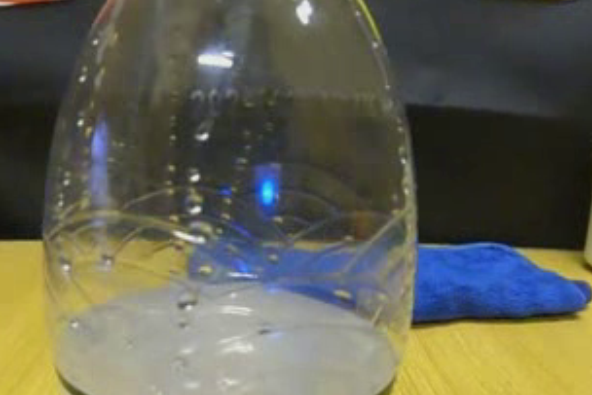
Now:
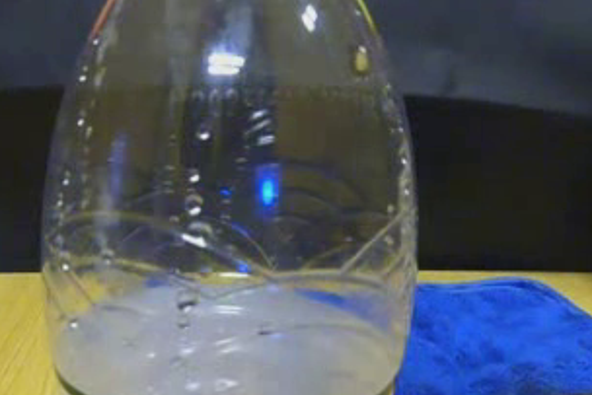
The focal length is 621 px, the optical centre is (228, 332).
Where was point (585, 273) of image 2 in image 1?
[558, 249]
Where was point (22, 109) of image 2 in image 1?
hidden
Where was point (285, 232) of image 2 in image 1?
moved
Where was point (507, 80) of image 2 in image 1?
[493, 91]
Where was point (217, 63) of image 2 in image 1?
moved
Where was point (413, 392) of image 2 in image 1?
hidden
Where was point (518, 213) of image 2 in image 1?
[507, 199]
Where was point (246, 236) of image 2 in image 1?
moved
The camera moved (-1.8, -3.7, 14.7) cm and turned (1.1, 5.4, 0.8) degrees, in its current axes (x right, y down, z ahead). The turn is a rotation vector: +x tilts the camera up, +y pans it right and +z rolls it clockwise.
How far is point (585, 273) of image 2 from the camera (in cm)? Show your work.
Same point in image 1: (558, 249)
Lens distortion: too large to triangulate
Estimated depth ≈ 55.5 cm
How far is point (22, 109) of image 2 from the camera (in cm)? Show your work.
Same point in image 1: hidden, so can't triangulate
Estimated depth ≈ 48.3 cm
